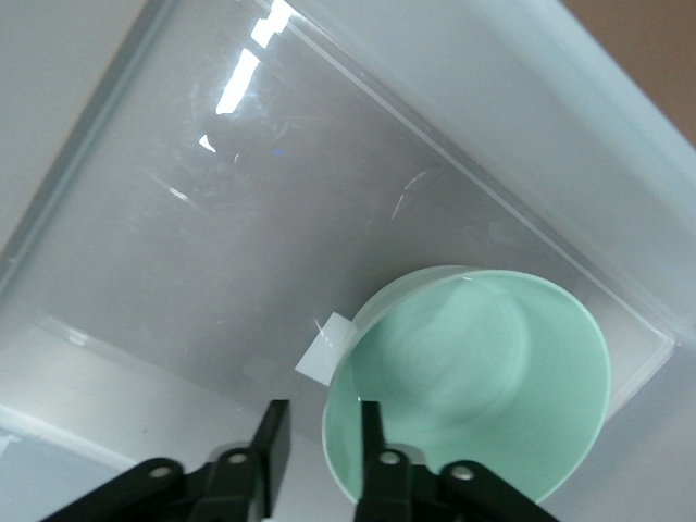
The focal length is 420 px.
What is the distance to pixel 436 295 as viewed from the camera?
7.63 inches

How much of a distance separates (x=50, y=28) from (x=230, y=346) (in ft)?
0.462

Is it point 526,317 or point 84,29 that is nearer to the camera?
point 84,29

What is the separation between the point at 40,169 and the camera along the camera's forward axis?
0.537 ft

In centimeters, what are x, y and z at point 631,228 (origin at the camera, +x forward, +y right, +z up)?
(20.1, 13.5, 1.8)

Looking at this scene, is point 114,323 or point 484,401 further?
point 484,401

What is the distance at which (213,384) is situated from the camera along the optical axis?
0.204 m

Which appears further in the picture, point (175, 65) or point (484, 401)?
point (484, 401)

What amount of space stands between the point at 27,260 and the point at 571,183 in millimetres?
239

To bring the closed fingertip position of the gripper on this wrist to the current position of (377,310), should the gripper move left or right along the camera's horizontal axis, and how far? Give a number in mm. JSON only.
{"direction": "right", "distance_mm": 21}

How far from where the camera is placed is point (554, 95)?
0.177 metres

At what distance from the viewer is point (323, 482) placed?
0.231 meters

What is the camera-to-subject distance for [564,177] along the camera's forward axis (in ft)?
0.620

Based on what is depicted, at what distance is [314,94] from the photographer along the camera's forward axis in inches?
6.58

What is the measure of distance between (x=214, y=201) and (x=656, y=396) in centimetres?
26.2

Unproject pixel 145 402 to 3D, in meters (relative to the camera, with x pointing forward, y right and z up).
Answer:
(0.203, -0.100, -0.066)

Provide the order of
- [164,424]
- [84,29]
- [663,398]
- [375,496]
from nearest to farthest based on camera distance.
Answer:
[375,496] < [84,29] < [164,424] < [663,398]

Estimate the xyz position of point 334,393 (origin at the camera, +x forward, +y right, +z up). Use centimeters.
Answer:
(17.0, -0.7, -5.1)

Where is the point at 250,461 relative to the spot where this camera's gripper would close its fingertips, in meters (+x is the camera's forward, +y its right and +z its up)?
(-0.048, -0.018, 0.008)

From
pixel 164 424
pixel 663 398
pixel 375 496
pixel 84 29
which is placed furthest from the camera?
pixel 663 398

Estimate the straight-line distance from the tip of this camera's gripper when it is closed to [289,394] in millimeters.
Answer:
50

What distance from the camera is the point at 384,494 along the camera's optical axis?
0.319ft

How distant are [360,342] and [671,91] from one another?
6.95 inches

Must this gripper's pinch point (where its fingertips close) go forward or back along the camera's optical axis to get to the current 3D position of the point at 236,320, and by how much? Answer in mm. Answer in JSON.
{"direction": "forward", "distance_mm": 30}

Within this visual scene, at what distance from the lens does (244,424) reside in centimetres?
21.3

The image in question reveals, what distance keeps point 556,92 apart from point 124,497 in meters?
0.205
